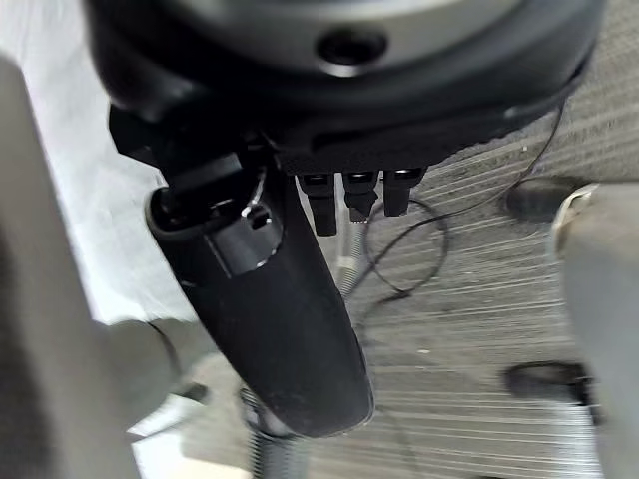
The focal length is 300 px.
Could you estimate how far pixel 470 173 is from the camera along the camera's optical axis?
0.517 metres

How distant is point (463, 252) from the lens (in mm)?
550

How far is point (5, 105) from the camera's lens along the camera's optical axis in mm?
114

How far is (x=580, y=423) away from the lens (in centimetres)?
53.1

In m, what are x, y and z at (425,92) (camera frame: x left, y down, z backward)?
(-0.019, -0.028, -0.053)

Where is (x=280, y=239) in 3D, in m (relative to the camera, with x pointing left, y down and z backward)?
(0.009, -0.002, -0.067)

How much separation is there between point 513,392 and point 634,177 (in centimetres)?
40.9

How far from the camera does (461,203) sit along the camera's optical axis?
1.750 ft

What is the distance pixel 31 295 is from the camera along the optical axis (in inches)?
4.17

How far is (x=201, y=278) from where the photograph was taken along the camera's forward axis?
6.3 centimetres

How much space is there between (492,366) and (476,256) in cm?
21.9

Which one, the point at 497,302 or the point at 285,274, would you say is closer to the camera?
the point at 285,274

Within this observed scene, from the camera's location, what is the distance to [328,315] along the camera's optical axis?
88mm

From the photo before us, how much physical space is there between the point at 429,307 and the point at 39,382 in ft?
1.971

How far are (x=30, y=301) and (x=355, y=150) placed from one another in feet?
0.403

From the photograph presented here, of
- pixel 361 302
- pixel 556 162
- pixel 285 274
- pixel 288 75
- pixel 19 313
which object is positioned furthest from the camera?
pixel 361 302

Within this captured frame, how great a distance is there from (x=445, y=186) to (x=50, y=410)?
0.569m

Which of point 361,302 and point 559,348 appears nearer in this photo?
point 559,348

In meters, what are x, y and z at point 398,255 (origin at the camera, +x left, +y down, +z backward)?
(-0.162, 0.012, -0.607)

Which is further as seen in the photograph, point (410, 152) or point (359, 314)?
point (359, 314)

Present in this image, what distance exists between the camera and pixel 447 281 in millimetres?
575

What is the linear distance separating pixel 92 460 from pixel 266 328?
10.7cm

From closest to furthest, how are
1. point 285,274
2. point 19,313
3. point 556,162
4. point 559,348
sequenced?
point 285,274
point 19,313
point 556,162
point 559,348
